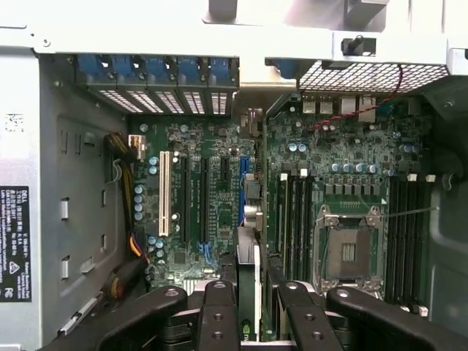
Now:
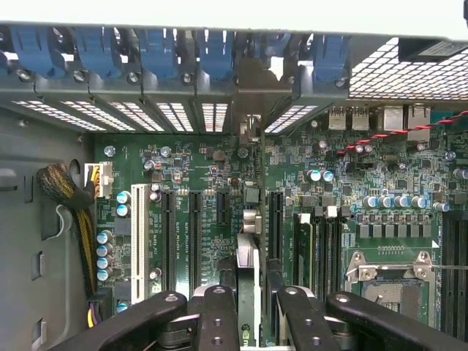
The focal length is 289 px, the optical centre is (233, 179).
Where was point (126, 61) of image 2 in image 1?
[168, 67]
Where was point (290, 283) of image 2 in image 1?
[274, 229]
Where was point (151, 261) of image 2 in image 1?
[172, 208]
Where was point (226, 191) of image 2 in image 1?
[227, 157]
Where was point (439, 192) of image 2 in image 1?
[388, 162]
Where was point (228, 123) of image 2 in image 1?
[229, 108]
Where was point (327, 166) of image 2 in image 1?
[303, 141]
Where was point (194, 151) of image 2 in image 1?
[205, 129]
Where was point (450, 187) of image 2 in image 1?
[396, 158]
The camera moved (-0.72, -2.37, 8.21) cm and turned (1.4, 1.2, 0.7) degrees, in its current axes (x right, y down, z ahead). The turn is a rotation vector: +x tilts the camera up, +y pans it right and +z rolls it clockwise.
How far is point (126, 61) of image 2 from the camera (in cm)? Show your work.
In image 1: (168, 67)
Lens distortion: small
With the camera's turn undone = (168, 67) rotated by (-1.4, -1.2, -0.7) degrees = (161, 75)
Shift in x = 161 − 126 = 35 px
Pixels from centre = 161 − 233 = -72 px
Depth = (focal length × move right − pixels from centre × move ahead) / shift = (289 × (-0.72) − (-72) × 8.21) / 35 = (-208.08 − (-591.12)) / 35 = 383.04 / 35 = 10.9 cm
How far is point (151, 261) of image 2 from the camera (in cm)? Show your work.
In image 1: (172, 208)
Lens distortion: small
With the camera's turn undone = (172, 208) rotated by (-1.4, -1.2, -0.7) degrees = (166, 216)
Shift in y = 216 − 261 = -45 px
Pixels from centre = 216 − 179 = 37 px
Depth = (focal length × move down − pixels from centre × move ahead) / shift = (289 × (-2.37) − 37 × 8.21) / (-45) = (-684.93 − 303.77) / (-45) = -988.7 / (-45) = 22.0 cm
